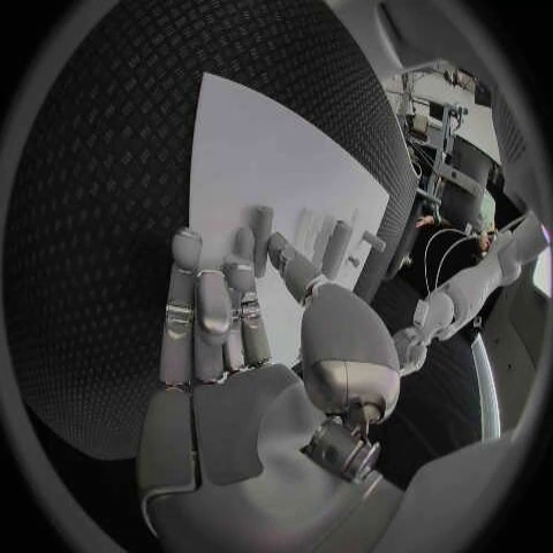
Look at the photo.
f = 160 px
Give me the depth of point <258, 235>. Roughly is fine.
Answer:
130mm.
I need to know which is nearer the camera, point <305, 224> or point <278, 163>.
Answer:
Point <278, 163>.
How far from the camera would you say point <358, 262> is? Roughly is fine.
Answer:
245mm.
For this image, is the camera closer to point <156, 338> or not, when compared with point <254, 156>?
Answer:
No.
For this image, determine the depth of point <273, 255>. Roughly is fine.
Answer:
130mm.
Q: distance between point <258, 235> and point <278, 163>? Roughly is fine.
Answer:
52mm.
